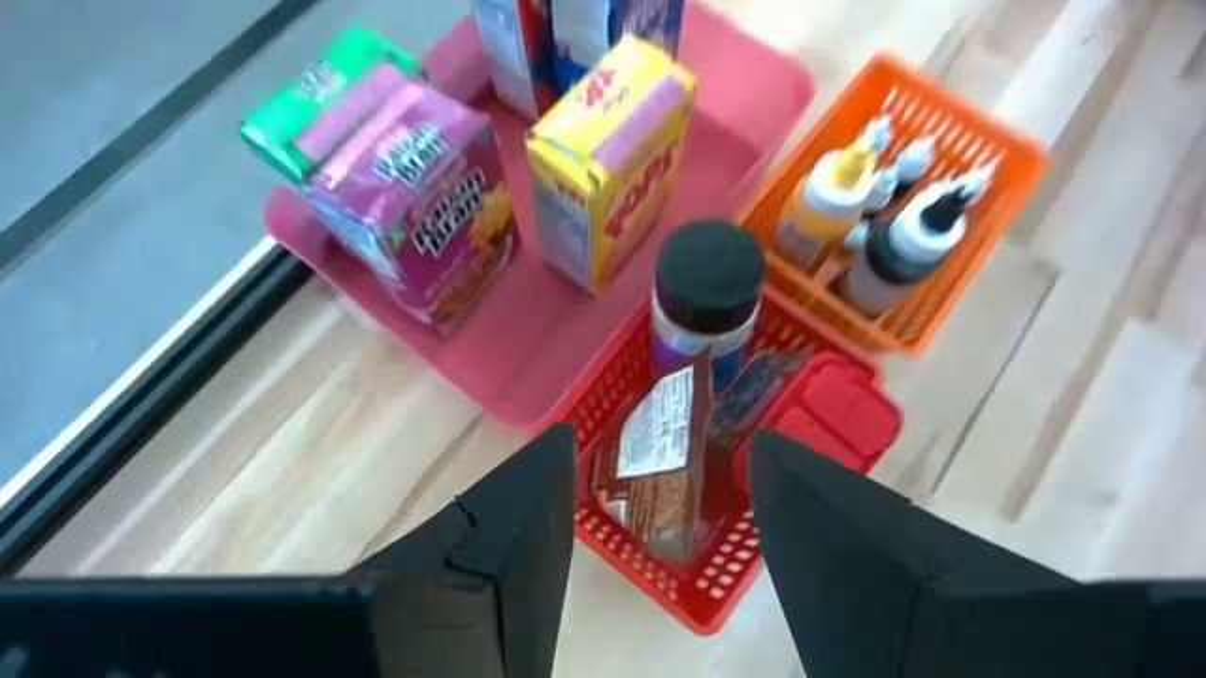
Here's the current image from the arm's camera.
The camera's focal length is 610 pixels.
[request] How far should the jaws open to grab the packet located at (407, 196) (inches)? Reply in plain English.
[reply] I'd estimate 3.0 inches.
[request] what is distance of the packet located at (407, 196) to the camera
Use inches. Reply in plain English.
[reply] Roughly 9.6 inches from the viewpoint.
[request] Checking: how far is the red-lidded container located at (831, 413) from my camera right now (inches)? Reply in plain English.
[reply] Its depth is about 9.6 inches.
